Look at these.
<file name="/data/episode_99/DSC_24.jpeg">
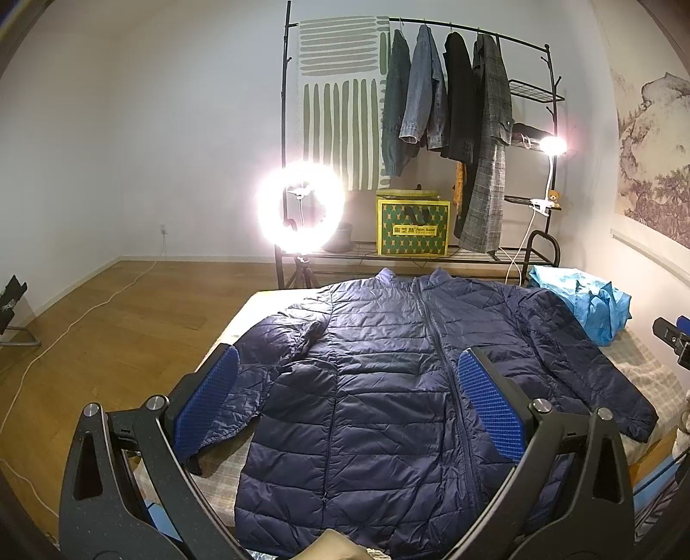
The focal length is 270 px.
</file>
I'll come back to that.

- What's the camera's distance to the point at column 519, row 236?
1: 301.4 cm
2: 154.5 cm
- 2: 154.5 cm
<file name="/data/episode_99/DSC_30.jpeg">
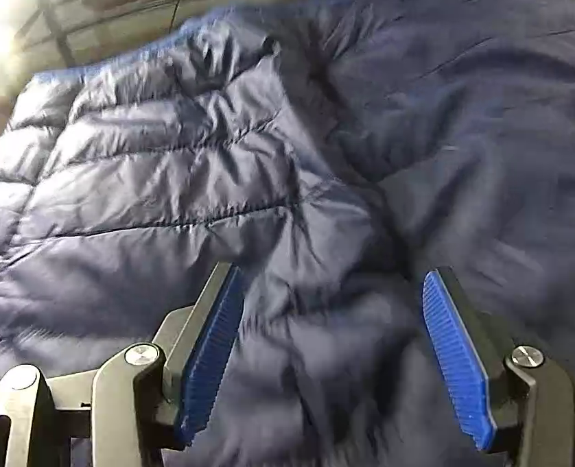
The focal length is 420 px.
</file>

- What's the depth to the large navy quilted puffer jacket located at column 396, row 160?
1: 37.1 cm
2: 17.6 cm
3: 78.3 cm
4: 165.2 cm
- 2: 17.6 cm
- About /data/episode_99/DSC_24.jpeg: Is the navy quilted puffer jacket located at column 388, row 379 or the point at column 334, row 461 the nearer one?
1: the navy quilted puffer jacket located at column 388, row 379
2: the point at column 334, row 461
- 2: the point at column 334, row 461
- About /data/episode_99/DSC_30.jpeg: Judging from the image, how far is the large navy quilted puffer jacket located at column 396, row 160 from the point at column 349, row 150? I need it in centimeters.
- 2.2 cm
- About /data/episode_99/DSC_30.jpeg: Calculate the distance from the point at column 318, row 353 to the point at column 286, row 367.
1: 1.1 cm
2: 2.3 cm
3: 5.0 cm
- 1: 1.1 cm
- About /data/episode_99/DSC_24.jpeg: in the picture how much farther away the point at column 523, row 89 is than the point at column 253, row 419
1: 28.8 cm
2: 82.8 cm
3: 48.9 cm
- 3: 48.9 cm
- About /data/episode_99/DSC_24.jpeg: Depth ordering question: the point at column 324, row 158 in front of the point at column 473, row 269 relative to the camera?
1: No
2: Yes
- 2: Yes
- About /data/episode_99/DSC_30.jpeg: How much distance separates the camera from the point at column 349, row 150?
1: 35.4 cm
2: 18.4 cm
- 2: 18.4 cm
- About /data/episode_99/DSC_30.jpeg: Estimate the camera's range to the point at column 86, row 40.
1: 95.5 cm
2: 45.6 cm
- 1: 95.5 cm
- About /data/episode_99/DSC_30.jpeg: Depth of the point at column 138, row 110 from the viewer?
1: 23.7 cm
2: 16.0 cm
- 1: 23.7 cm
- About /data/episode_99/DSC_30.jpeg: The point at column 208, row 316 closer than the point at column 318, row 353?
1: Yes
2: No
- 1: Yes
